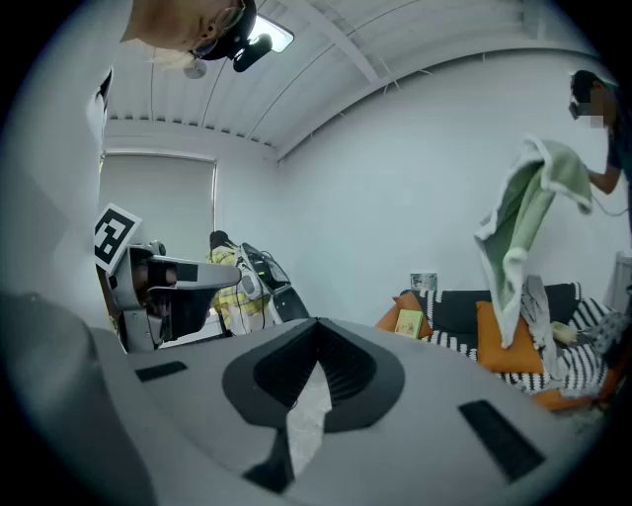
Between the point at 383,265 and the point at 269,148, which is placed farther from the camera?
the point at 269,148

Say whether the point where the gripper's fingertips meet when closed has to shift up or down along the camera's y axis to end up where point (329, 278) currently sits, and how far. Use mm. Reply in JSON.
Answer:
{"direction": "down", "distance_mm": 322}

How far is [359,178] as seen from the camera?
4.930 ft

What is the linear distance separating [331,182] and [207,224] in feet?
5.813

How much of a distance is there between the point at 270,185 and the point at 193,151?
1.343 m

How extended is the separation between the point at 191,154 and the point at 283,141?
4.971 feet

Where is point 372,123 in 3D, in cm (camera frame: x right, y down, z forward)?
(63.3, -141.5, 134.2)

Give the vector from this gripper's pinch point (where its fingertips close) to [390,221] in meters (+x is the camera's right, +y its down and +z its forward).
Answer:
(0.689, -0.292, 1.184)

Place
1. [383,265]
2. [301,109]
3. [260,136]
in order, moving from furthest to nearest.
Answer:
[260,136] → [301,109] → [383,265]

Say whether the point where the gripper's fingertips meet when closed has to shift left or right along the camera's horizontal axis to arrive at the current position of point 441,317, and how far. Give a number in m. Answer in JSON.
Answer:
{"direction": "right", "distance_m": 0.963}

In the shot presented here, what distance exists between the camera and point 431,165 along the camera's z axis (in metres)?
0.996

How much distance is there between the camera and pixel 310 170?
2031 mm

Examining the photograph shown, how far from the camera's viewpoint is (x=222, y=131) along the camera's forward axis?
181.8 centimetres

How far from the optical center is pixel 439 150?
3.012 feet

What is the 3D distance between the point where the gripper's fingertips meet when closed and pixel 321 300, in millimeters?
1892

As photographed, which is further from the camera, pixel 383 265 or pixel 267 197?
pixel 267 197

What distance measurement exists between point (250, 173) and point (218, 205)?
0.752 meters

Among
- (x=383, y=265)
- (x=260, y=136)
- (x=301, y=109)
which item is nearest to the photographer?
(x=383, y=265)

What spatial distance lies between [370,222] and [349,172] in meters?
0.662

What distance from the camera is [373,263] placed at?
55.39 inches

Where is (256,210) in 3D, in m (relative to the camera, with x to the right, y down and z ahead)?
(-0.950, -0.572, 2.199)

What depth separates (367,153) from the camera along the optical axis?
4.655ft

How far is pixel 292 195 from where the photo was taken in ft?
7.593

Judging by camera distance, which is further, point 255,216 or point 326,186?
point 255,216

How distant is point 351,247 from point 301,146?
1.882 metres

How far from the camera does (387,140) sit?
4.111 feet

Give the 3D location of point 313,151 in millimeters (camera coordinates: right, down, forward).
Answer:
(-53, -1430, 1999)
